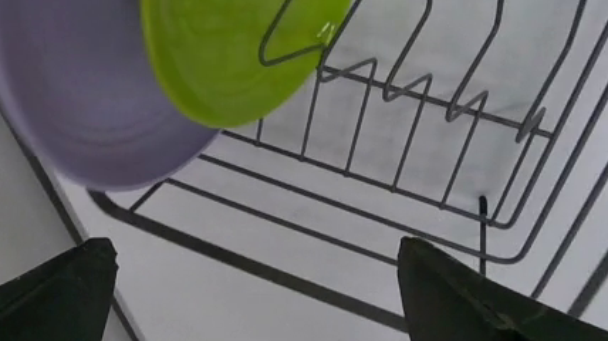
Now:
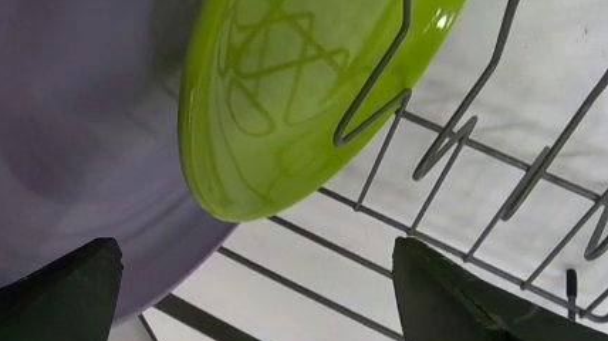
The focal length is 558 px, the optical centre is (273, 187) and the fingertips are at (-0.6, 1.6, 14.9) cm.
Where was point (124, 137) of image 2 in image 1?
[110, 60]
